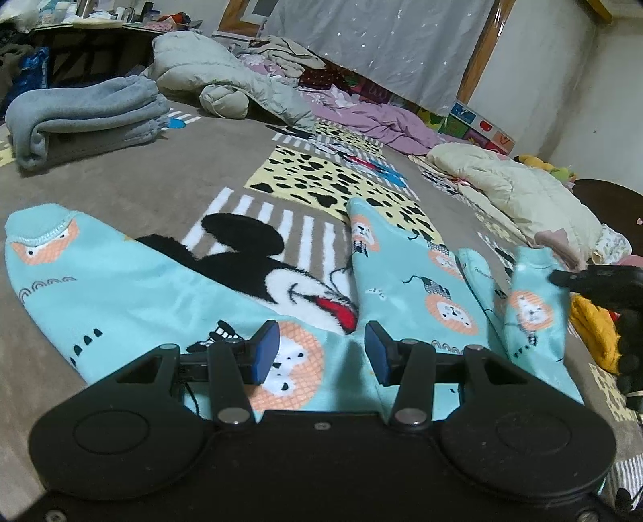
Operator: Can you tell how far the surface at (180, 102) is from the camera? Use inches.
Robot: 23.0
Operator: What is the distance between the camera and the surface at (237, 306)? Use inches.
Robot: 6.8
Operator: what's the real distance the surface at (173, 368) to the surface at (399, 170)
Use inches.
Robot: 34.1
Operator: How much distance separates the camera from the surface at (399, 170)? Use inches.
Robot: 33.3
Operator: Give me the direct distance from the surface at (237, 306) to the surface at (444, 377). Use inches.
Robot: 4.9
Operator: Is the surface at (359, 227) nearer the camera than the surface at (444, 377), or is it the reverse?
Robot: surface at (444, 377)
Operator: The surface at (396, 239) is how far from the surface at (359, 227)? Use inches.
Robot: 2.7
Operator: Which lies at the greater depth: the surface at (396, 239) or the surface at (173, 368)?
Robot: surface at (396, 239)
